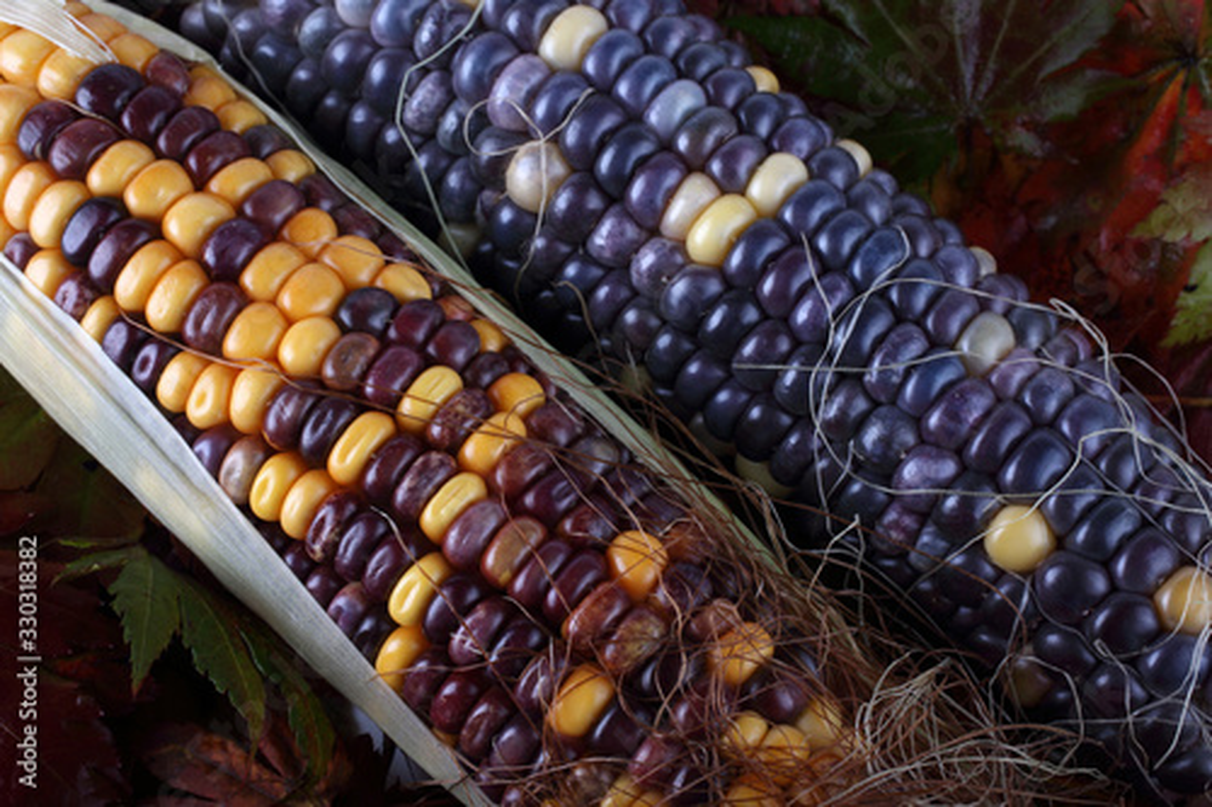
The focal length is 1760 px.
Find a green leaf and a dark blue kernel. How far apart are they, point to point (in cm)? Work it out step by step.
Green leaf: at (221, 653), depth ≈ 19.2 cm
Dark blue kernel: at (895, 362), depth ≈ 19.4 cm
Gap in the image plane ≈ 8.1 cm
Depth gap = 19.4 - 19.2 = 0.2 cm
Straight-line distance = √(gap in the image plane² + depth gap²) = √(8.1² + 0.2²) = 8.1 cm
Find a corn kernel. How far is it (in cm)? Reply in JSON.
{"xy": [580, 701], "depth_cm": 17.8}
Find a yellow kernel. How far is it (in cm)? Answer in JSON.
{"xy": [1019, 539], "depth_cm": 19.0}
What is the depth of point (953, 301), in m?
0.195
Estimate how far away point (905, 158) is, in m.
0.237
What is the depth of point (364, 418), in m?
0.188
